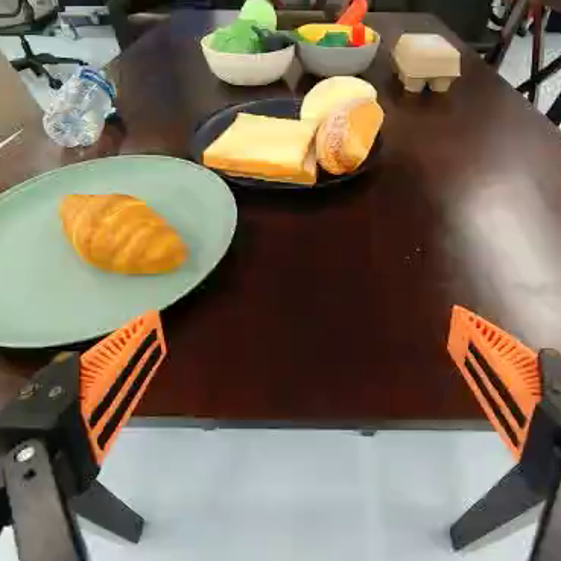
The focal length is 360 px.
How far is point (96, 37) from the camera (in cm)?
333.7
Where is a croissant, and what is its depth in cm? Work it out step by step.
Location: (122, 236)
Edge pixels: (64, 234), (180, 234)
Apparent span = 180 − 64 = 116 px
True span ≈ 9.7 cm
Depth = focal length × true span / apparent span = 360 × 9.7 / 116 = 30.1 cm
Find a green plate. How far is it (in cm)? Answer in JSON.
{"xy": [5, 272], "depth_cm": 30.5}
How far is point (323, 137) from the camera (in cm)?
40.8
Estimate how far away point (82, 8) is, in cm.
340.0
